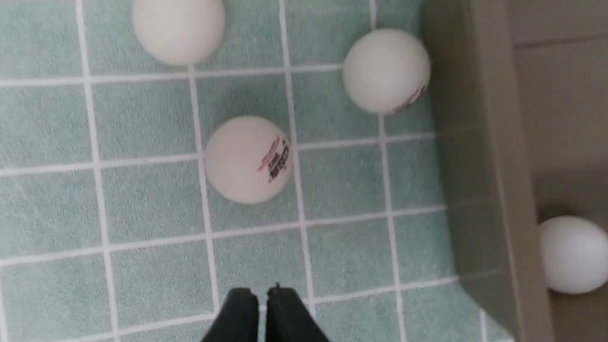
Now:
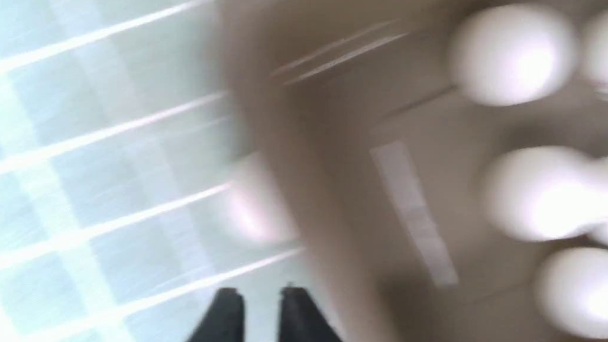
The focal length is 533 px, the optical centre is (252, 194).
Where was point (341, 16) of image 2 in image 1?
out of view
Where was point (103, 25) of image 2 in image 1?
out of view
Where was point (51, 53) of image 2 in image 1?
out of view
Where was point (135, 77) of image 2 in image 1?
out of view
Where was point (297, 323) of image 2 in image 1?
on the gripper
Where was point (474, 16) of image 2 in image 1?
out of view
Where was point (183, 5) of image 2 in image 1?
out of view
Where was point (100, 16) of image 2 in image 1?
out of view
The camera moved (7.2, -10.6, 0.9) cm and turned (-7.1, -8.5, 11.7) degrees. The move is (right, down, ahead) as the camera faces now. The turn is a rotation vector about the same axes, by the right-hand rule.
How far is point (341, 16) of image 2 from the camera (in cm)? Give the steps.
Match in image 1: out of view, so can't triangulate
Depth ≈ 22.8 cm
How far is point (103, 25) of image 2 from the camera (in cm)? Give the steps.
Match in image 1: out of view, so can't triangulate
Depth ≈ 22.5 cm
